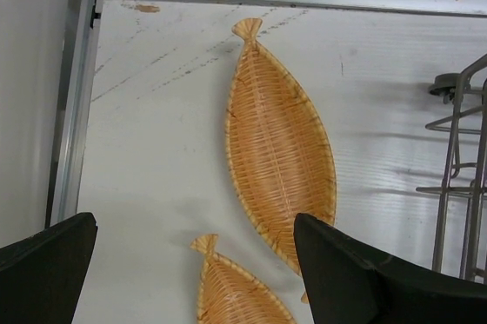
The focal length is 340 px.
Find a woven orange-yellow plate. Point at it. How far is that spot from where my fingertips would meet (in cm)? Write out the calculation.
Where the fingertips would meet: at (197, 220), depth ≈ 14.9 cm
Woven orange-yellow plate: at (282, 169), depth ≈ 37.7 cm
Ahead = object depth − fingertip depth = 37.7 − 14.9 = 22.8 cm
Right of the fingertips ≈ 8.4 cm
Down from the fingertips ≈ -3.2 cm
Total distance = √(ahead² + right² + down²) = √(22.8² + 8.4² + (-3.2)²) = 24.5 cm
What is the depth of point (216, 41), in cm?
39.8
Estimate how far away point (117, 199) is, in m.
0.41
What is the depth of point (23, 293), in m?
0.09
